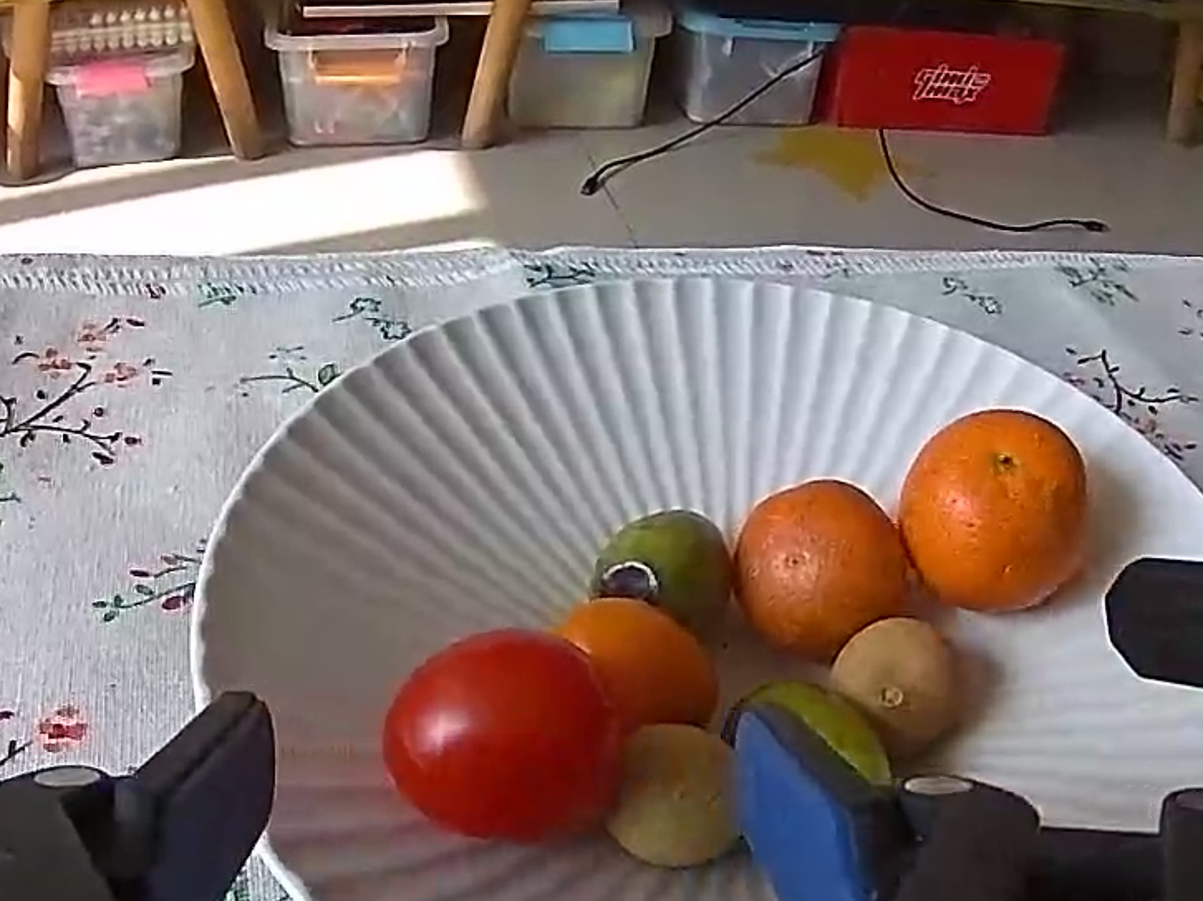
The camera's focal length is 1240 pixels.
> In which direction, leftward or rightward from the camera, would a sideways sweep of the red tomato seen at (x=501, y=739) bring it into contact with the orange seen at (x=998, y=484)? Return JSON.
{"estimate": "rightward"}
> Scanning the photo from right to left, which object comes up first: the orange seen at (x=998, y=484) or the red tomato seen at (x=501, y=739)? Return JSON.
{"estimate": "the orange"}
> If a loop walks image rows from top to bottom, which of the orange seen at (x=998, y=484) or the red tomato seen at (x=501, y=739) does it hit first? Return JSON.
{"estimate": "the orange"}
